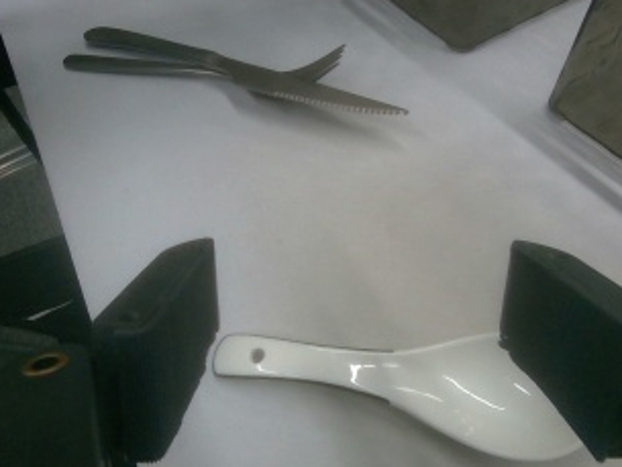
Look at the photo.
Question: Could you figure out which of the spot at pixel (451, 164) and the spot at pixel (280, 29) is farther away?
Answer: spot at pixel (280, 29)

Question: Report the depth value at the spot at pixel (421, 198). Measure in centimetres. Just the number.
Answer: 21.2

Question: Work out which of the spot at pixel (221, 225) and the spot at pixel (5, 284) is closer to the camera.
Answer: spot at pixel (221, 225)

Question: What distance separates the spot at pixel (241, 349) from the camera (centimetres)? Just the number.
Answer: 17.1

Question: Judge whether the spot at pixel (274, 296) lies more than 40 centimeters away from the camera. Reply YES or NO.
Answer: NO

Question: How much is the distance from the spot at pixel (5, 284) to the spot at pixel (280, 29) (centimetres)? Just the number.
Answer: 29.5

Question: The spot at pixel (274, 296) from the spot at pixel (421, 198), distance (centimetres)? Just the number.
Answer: 8.4

